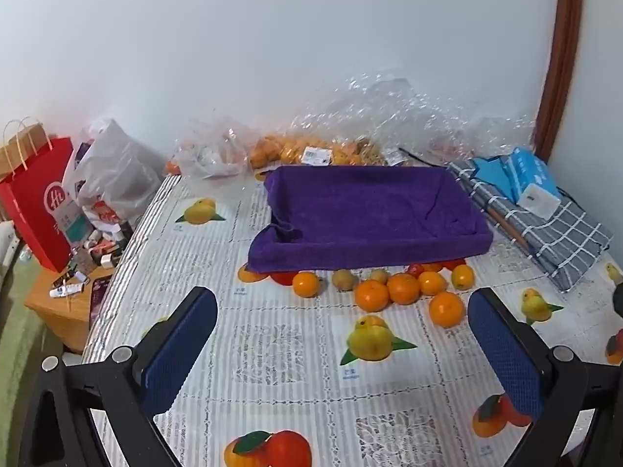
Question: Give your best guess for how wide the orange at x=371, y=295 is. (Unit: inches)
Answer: Roughly 1.6 in.

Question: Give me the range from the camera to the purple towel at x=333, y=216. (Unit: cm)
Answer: 48.4 cm or so.

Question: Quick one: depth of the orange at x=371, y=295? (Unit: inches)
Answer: I'd estimate 13.3 in.

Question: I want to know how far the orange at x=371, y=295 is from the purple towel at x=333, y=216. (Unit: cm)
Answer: It's about 17.8 cm.

